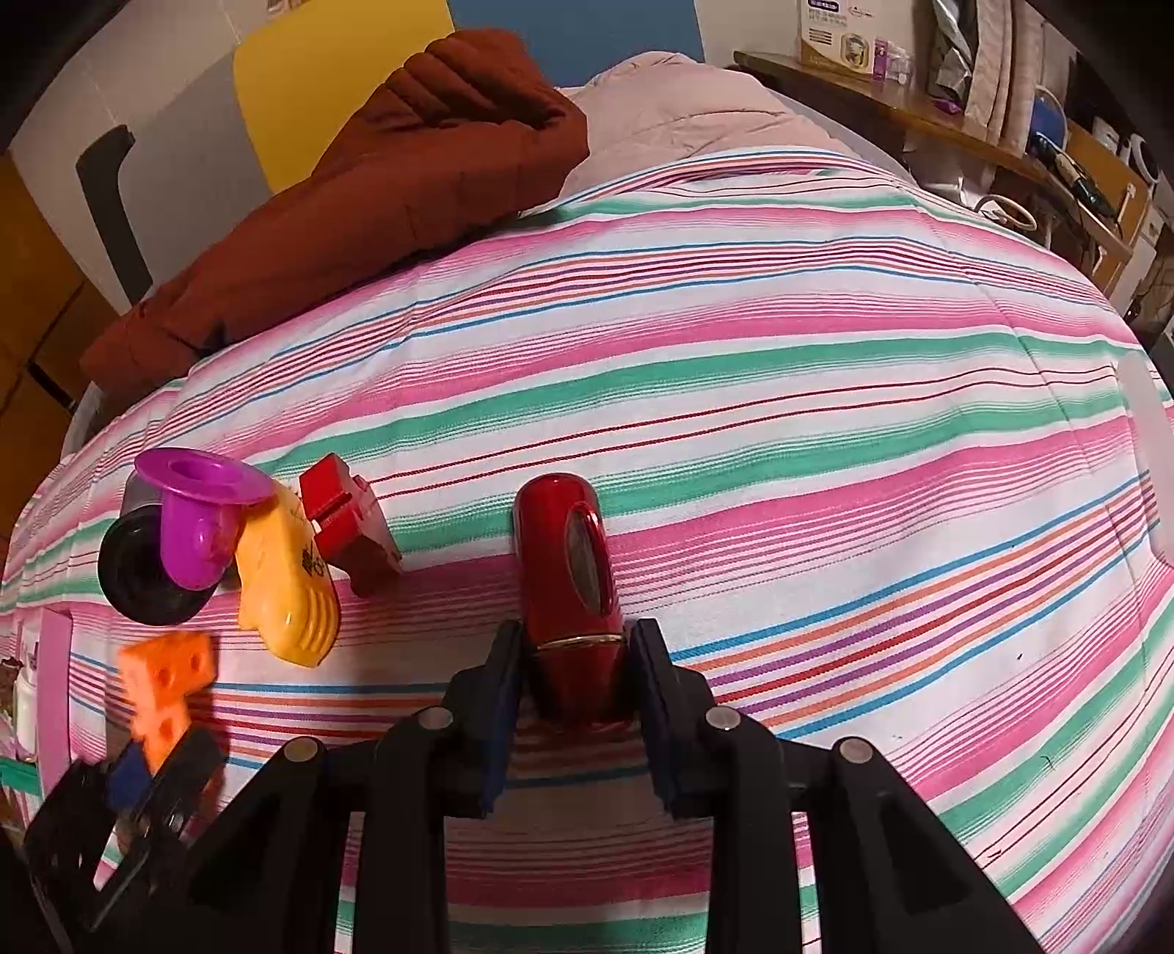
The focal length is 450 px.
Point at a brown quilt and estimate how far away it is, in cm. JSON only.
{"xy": [467, 137], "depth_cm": 17.5}
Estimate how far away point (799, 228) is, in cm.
19.2
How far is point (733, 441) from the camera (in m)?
0.145
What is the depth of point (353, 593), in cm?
14.2
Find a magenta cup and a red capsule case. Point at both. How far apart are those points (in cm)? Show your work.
Magenta cup: pixel (205, 492), depth ~ 10.5 cm
Red capsule case: pixel (572, 614), depth ~ 10.8 cm
Difference across the image ~ 11.9 cm
Depth difference = 10.8 - 10.5 = 0.3 cm
Total distance = sqrt(difference across the image**2 + depth difference**2) = sqrt(11.9**2 + 0.3**2) = 11.9 cm
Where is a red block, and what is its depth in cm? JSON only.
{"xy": [352, 541], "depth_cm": 11.9}
